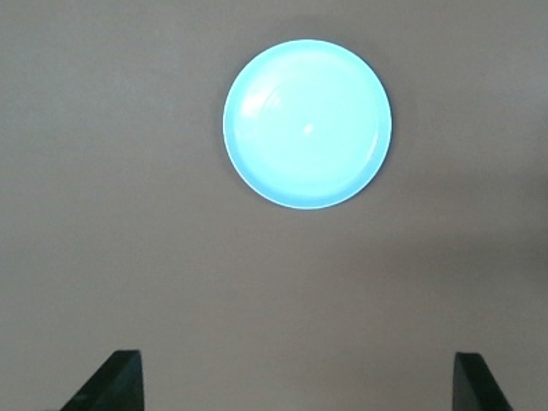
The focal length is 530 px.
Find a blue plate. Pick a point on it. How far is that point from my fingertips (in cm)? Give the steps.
Where the fingertips would meet: pixel (297, 382), depth ≈ 16.4 cm
Blue plate: pixel (306, 112), depth ≈ 58.9 cm
Forward = object depth − fingertip depth = 58.9 − 16.4 = 42.5 cm
Right of the fingertips ≈ -1.7 cm
Down from the fingertips ≈ -14.1 cm
Distance = √(forward² + right² + down²) = √(42.5² + (-1.7)² + (-14.1)²) = 44.8 cm
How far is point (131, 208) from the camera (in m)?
0.608
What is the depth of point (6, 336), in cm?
62.2
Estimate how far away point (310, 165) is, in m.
0.596
